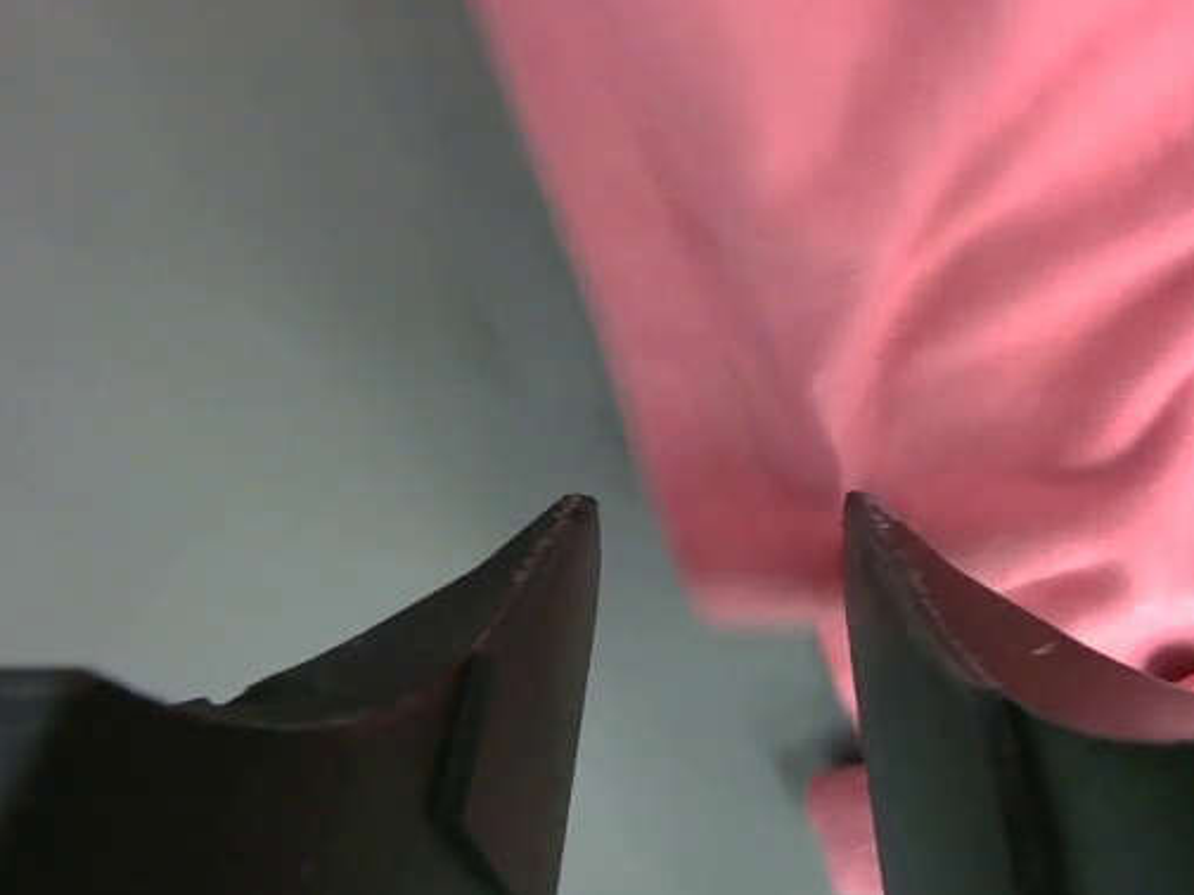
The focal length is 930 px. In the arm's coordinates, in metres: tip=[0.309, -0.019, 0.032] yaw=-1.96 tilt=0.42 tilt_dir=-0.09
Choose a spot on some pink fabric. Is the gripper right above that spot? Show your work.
Pink fabric: pixel (1000, 174)
Spot straight below the gripper: (726, 482)
Offset right in the picture ≈ 0.039 m
Offset up in the picture ≈ 0.054 m
Picture right, in the arm's axes = (cos(yaw), sin(yaw)) = (cos(-1.96), sin(-1.96)) = (-0.379, -0.925)
Picture up, in the arm's axes = (-sin(yaw), cos(yaw)) = (0.925, -0.379)
Move = offset right · picture right + offset up · picture up = 0.039 · (-0.379, -0.925) + 0.054 · (0.925, -0.379) = (0.035, -0.057) m
Target = tip + move = (0.309, -0.019) + (0.035, -0.057) = (0.344, -0.076) m
Length of the move = √(0.035² + (-0.057)²) = 0.067 m
Lined up (within 0.02 m)? 0.067 ≥ 0.02, so no
